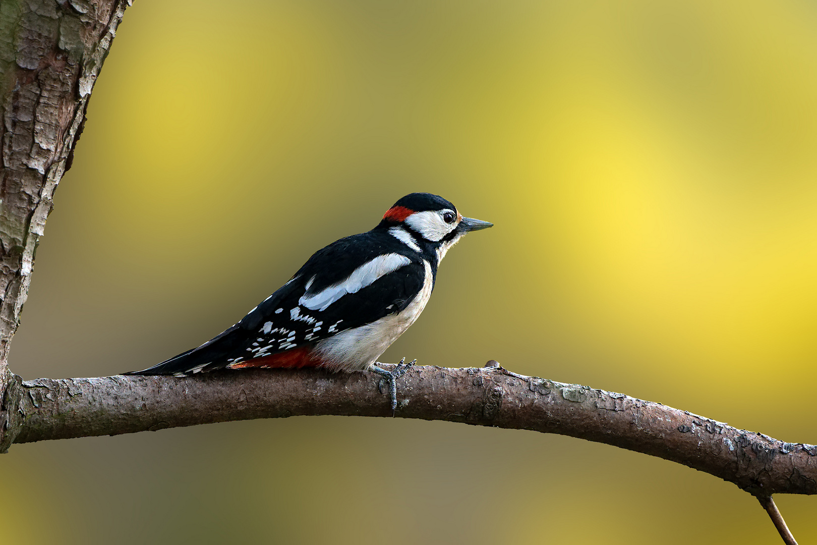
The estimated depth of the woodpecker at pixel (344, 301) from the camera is 43.2 cm.
